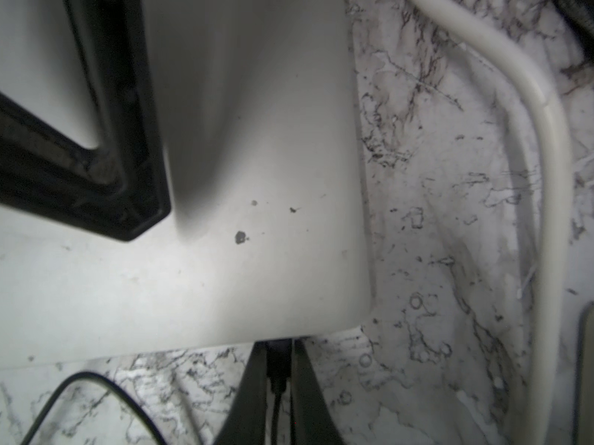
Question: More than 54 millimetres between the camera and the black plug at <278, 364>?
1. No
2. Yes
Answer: 2.

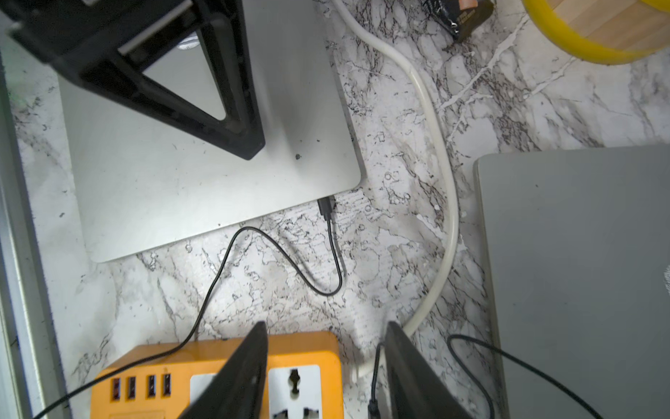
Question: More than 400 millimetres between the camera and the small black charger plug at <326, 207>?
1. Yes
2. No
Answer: 2.

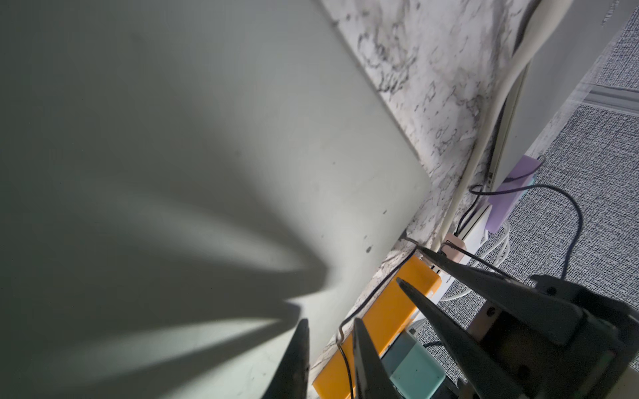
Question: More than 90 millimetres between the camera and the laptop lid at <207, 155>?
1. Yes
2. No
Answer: 2.

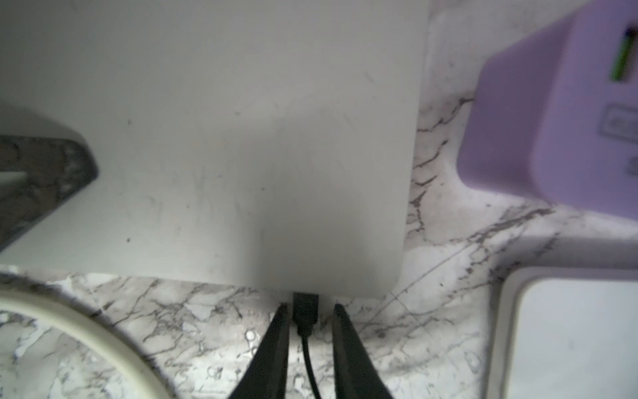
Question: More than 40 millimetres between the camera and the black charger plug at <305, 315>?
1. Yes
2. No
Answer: 1.

